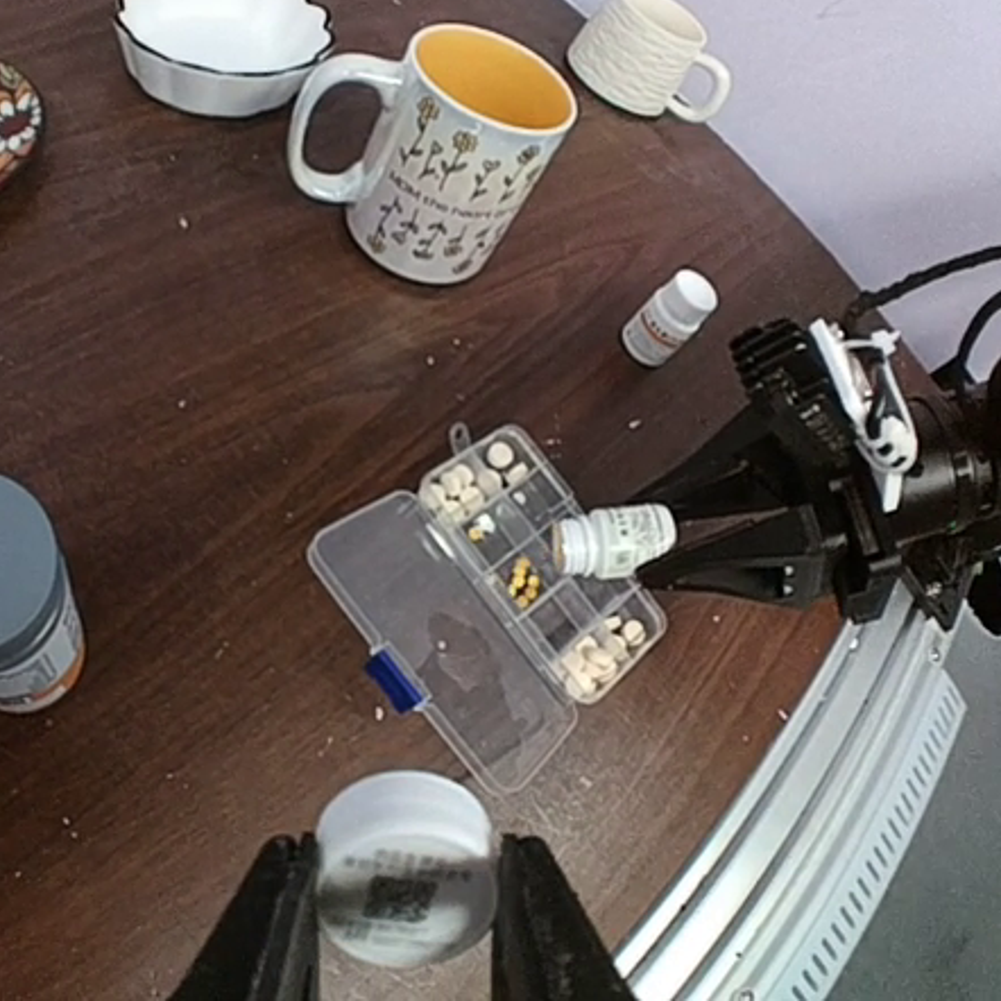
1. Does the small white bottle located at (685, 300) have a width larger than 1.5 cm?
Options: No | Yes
Yes
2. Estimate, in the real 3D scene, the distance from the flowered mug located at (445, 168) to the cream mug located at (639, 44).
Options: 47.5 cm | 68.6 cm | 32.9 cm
32.9 cm
